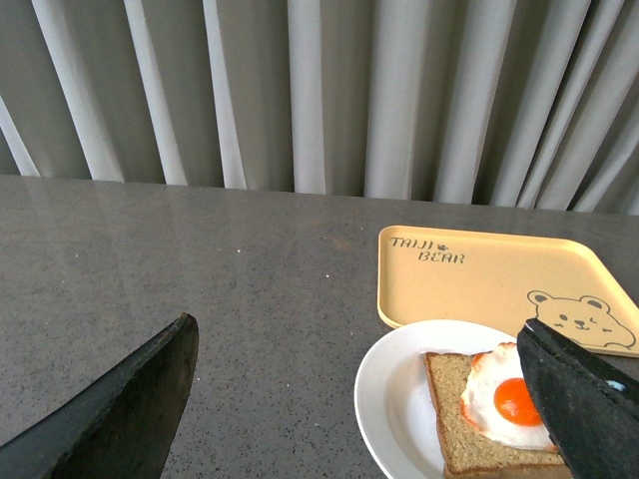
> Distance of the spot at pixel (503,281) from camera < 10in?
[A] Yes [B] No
[B]
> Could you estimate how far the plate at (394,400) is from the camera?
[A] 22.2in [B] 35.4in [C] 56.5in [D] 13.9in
[D]
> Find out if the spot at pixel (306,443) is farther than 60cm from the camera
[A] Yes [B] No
[B]
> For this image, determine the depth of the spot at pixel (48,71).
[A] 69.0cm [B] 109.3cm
[A]
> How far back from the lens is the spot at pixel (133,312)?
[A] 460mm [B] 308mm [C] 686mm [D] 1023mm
[A]
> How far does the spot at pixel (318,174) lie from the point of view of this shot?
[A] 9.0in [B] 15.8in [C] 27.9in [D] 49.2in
[C]
